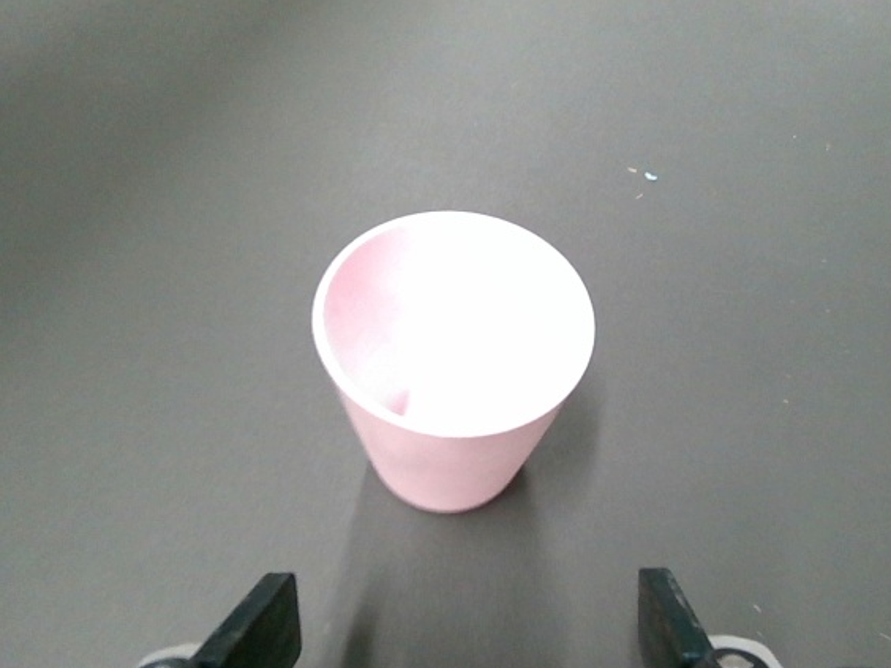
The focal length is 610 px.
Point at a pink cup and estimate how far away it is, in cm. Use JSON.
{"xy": [454, 319], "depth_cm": 20.9}
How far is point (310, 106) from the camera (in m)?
0.327
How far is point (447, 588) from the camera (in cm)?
20.2
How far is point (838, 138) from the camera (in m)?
0.373
